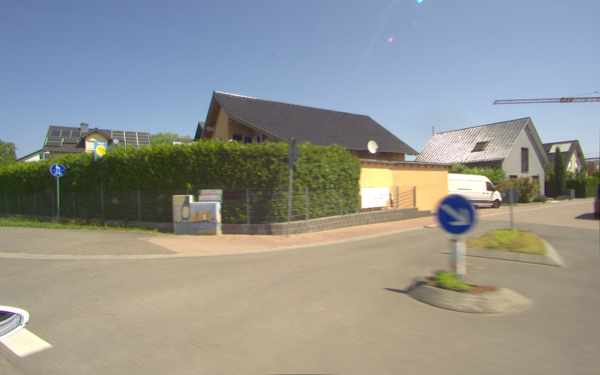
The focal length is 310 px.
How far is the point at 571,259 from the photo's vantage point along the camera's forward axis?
7354 millimetres

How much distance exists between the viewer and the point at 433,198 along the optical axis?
64.4 ft

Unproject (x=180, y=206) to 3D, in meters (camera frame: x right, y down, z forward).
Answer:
(-4.51, 0.49, 11.57)

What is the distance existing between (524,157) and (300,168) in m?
33.4

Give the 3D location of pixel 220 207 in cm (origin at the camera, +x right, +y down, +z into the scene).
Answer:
(-293, 48, 1129)

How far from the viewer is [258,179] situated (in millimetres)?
11152

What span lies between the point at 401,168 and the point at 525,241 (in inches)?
386

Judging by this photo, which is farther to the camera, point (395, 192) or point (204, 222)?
point (395, 192)

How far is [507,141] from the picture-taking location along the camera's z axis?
32.0 m

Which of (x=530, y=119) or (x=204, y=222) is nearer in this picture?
(x=204, y=222)

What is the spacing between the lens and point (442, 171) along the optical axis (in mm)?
20218

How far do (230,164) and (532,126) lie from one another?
3633 centimetres

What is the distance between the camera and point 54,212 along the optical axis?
16576 millimetres

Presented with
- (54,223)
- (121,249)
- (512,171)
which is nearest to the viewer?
(121,249)

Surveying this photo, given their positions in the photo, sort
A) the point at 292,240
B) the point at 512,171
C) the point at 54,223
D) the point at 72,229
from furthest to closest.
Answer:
the point at 512,171, the point at 54,223, the point at 72,229, the point at 292,240

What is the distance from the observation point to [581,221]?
1612 cm

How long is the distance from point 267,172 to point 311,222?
2.65 m

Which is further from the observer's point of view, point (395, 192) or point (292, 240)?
point (395, 192)

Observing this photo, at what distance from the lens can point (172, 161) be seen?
11963 millimetres

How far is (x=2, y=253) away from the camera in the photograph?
8.13 m

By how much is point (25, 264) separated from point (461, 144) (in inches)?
1566

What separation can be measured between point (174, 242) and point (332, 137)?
48.4 ft

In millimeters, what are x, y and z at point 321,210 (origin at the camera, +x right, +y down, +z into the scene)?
(863, 680, 12832)
